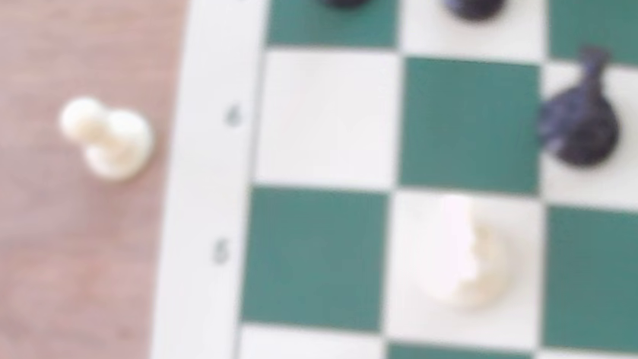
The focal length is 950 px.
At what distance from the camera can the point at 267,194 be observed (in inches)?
9.54

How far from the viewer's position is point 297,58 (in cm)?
25.0

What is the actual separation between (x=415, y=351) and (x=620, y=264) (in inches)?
2.17

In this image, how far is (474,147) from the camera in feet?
0.773

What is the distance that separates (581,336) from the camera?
21.9 cm

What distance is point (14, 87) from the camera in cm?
26.6

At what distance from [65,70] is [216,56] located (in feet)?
0.153

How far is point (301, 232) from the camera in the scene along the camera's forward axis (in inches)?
9.38

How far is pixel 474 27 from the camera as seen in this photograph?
244mm

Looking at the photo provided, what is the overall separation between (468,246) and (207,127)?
0.087m

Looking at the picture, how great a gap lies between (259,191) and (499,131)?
0.207ft

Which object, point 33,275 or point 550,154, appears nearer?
point 550,154

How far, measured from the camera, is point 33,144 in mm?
260

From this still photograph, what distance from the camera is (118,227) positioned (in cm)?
24.8

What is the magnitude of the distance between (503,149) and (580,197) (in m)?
0.023

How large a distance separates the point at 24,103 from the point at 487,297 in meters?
0.143

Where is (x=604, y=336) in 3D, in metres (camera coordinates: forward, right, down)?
(0.218, 0.069, 0.037)

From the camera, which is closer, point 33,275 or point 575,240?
point 575,240

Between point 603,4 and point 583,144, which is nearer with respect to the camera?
point 583,144

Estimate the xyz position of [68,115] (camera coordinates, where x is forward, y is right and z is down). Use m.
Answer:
(0.226, -0.062, -0.017)

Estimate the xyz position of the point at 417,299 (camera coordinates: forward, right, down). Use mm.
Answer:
(229, 24, 29)
